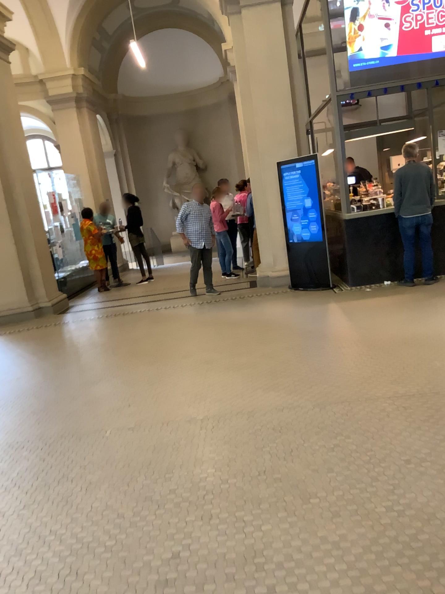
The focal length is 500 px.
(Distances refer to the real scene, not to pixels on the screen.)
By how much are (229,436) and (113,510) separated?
852 millimetres

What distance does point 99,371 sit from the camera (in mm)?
4680

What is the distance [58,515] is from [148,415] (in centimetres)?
111

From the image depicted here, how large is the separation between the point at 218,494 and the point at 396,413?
4.08 ft

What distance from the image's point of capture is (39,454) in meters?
3.18

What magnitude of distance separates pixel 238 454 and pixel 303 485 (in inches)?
19.1

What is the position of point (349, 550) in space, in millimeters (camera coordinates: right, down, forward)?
(506, 1016, 1991)

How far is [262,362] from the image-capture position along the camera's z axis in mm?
4305

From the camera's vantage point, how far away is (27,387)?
449 cm

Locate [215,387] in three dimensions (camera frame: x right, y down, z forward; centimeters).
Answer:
(-6, 72, 388)

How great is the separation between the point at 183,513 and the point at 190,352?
8.24ft

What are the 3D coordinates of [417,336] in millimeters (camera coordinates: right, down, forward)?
(1675, 356, 4309)

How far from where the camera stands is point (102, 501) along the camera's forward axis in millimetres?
2568

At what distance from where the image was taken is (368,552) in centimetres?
197

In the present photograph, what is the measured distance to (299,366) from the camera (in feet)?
13.4

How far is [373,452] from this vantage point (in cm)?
264

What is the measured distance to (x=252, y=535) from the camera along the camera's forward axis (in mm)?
2152
